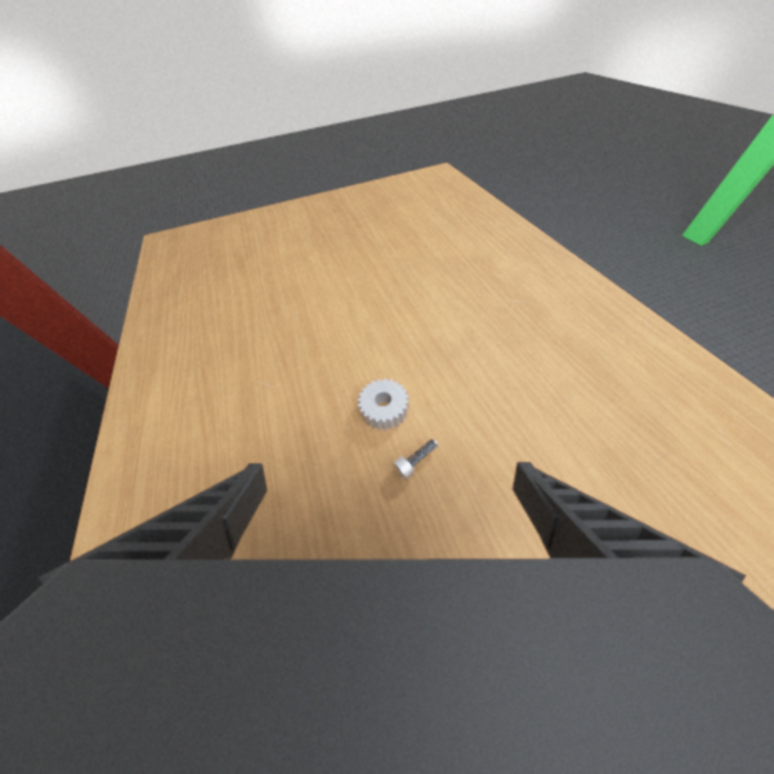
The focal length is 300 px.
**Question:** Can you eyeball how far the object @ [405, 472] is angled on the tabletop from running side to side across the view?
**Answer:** 38 deg

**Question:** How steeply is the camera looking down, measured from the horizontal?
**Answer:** 55 deg

